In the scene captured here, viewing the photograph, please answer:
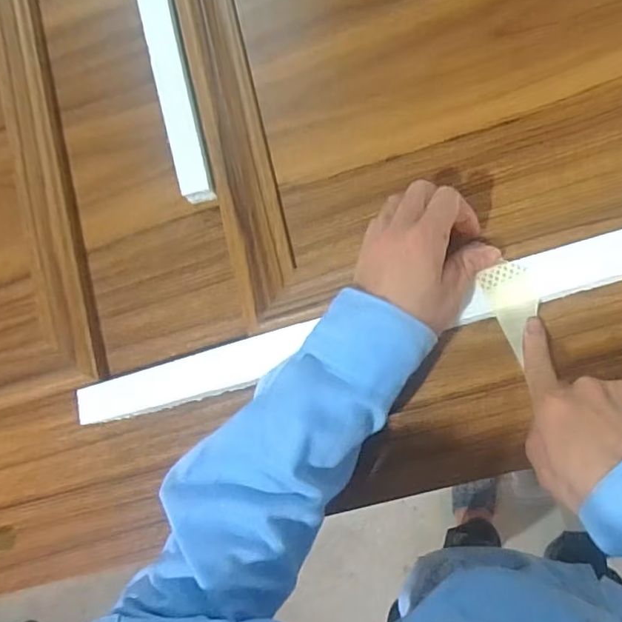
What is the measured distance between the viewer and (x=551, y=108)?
0.426 metres

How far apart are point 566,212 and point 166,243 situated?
331 mm

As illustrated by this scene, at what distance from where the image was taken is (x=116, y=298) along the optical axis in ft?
1.665

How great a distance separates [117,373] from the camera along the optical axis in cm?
49.2

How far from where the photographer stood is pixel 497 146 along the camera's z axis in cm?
43.4

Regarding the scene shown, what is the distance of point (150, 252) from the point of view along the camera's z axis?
0.511m

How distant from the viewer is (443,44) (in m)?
0.463

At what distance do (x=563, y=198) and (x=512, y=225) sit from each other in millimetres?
45

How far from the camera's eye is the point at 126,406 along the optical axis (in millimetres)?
475

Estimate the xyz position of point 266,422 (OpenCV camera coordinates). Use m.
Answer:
(-0.026, 0.072, 0.350)

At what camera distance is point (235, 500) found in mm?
355

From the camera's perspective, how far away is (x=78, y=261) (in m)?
0.519

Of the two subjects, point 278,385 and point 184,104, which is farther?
point 184,104

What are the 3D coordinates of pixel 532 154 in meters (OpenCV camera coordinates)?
(0.176, -0.121, 0.424)

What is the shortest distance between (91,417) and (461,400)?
0.974ft

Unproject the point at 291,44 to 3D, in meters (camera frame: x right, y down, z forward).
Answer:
(-0.010, -0.220, 0.502)

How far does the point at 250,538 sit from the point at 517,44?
0.421 metres

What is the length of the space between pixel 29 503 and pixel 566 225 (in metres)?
0.493

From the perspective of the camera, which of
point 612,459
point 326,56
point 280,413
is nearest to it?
point 612,459

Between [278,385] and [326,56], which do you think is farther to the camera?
[326,56]

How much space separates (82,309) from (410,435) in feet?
0.970

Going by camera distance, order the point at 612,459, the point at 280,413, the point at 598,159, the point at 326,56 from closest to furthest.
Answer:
the point at 612,459 < the point at 280,413 < the point at 598,159 < the point at 326,56
